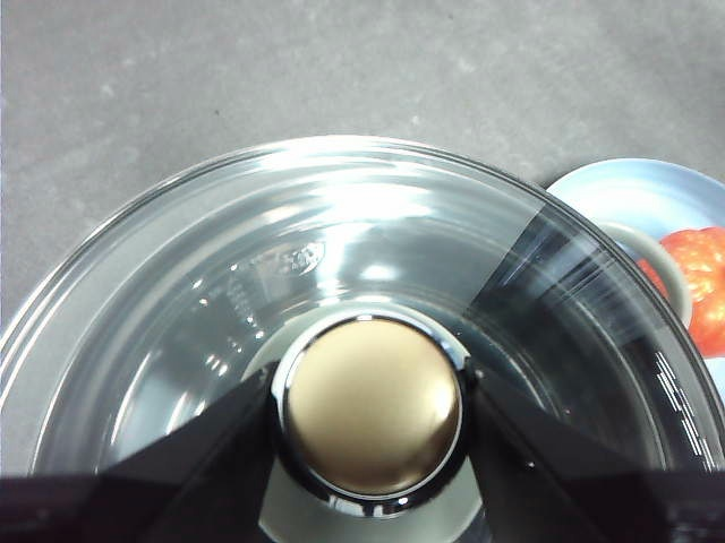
Q1. More than 20 cm between the camera and pixel x=683, y=175?
A1. yep

Q2. I want the one farther from the camera, pixel x=316, y=365 or pixel x=96, y=430. Tell me briefly.
A2. Pixel x=96, y=430, by depth.

Q3. Taking depth into account, what's the distance between pixel x=316, y=365 and pixel x=683, y=175? Tell me briefly.
A3. ~36.5 cm

Q4. How far back from the lens is pixel x=138, y=489? Tell me briefly.
A4. Depth: 6.4 cm.

Q5. Roughly how far is pixel x=138, y=489 from pixel x=13, y=332 in the actual scene? Tell me briefly.
A5. Approximately 10.9 cm.

Q6. How far is pixel x=687, y=136 from where the picture was taken? Tell me briefly.
A6. Maybe 41.3 cm.

Q7. What distance is pixel x=13, y=332 from the camera at? Tell me briefly.
A7. About 14.5 cm.

